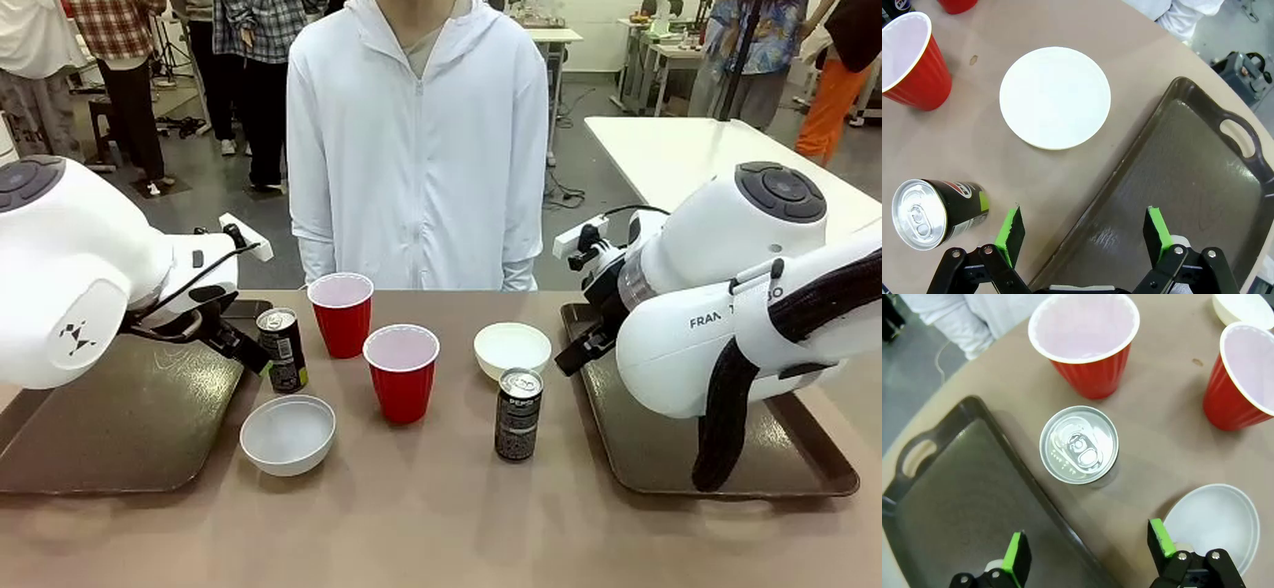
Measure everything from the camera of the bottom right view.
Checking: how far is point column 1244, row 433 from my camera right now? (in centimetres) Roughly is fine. 25 cm.
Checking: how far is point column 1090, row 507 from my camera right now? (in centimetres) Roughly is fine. 24 cm.
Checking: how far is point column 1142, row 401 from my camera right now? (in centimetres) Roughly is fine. 27 cm.
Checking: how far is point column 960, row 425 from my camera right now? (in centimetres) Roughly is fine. 27 cm.
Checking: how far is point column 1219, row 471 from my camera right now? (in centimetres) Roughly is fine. 24 cm.
